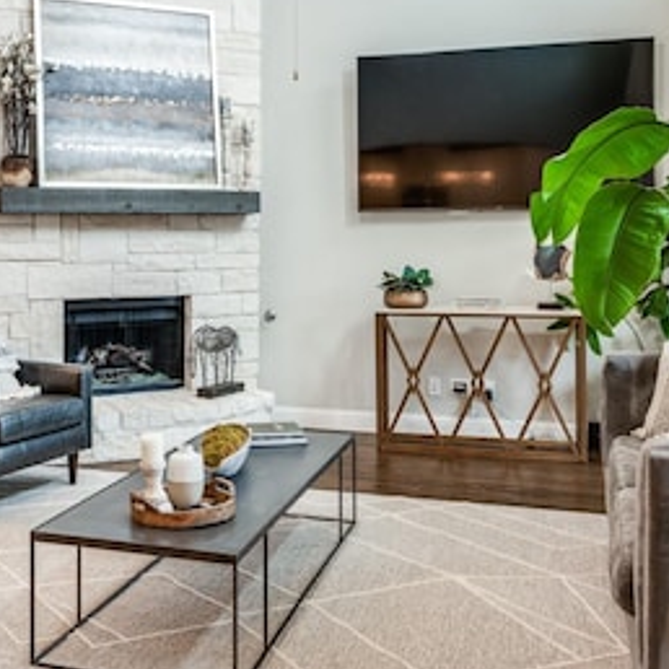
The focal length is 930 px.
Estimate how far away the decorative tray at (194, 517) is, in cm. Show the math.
Edge pixels: (129, 517), (236, 498)
Real span ≈ 32.5 cm
Span in pixels = √((236 − 129)² + (517 − 498)²) = 109 px
Depth = focal length × real span ÷ span in pixels = 930 × 32.5 ÷ 109 = 277.3 cm
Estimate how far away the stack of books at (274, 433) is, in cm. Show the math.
Edge pixels: (249, 435), (307, 433)
Real span ≈ 23.5 cm
Span in pixels = √((307 − 249)² + (435 − 433)²) = 58 px
Depth = focal length × real span ÷ span in pixels = 930 × 23.5 ÷ 58 = 376.8 cm
